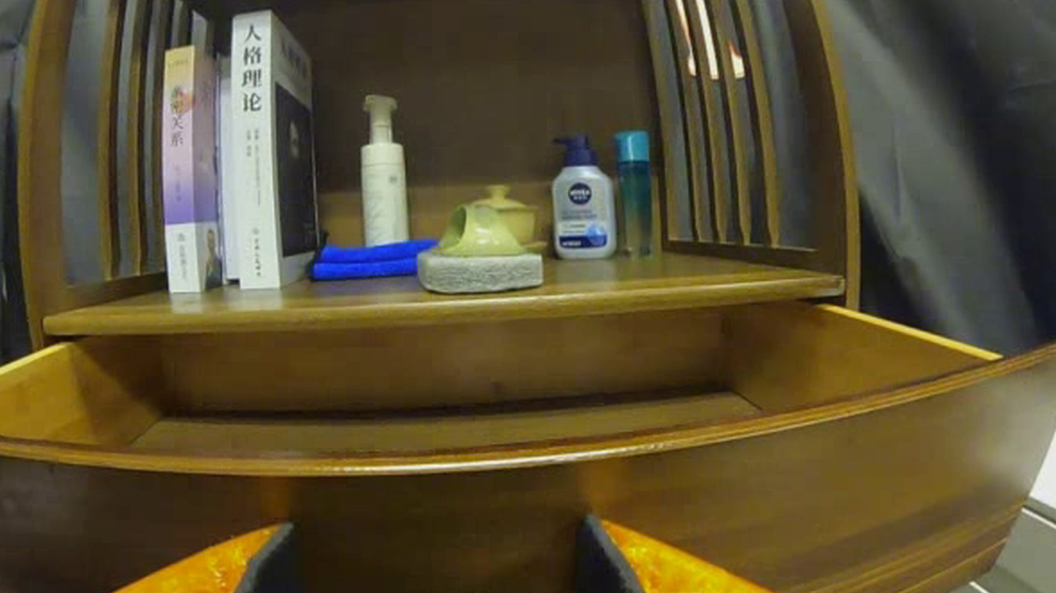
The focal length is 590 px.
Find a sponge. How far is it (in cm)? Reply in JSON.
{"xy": [452, 273], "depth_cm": 34.3}
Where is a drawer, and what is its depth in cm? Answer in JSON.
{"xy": [786, 434], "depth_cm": 13.6}
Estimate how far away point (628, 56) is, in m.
0.63
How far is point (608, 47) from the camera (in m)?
0.63
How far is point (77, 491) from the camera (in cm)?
13.1
